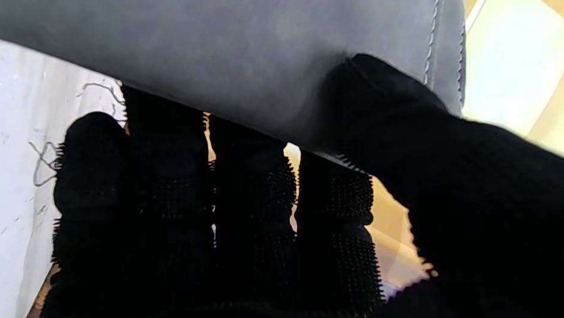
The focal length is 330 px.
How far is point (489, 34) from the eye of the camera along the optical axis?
20.58 inches

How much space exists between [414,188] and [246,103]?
0.048 metres

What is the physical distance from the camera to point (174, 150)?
0.085 metres

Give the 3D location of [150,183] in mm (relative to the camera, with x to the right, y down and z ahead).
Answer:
(-34, 6, 83)

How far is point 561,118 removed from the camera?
53.8cm

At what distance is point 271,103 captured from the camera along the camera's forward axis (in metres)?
0.094

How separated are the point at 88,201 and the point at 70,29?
0.136 feet

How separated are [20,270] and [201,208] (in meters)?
0.446

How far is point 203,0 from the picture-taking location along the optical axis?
0.081 m

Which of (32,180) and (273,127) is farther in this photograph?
(32,180)

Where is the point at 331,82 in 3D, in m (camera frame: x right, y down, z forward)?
(0.015, -0.023, 0.101)

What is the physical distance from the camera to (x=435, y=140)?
0.217 ft

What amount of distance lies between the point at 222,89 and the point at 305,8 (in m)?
0.035

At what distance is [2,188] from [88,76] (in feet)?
0.421

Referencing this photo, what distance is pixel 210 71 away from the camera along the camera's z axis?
0.278 feet

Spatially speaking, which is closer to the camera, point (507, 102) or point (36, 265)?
point (36, 265)

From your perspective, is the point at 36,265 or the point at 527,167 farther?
the point at 36,265

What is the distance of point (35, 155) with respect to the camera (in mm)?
287

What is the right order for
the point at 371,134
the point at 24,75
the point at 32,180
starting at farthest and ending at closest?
the point at 32,180
the point at 24,75
the point at 371,134

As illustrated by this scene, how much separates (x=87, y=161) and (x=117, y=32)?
0.110ft

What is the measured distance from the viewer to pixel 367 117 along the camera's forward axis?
80 millimetres

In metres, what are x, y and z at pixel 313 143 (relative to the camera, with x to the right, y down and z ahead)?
(0.009, -0.005, 0.100)

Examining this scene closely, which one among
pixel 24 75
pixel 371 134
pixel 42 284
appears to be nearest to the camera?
pixel 371 134
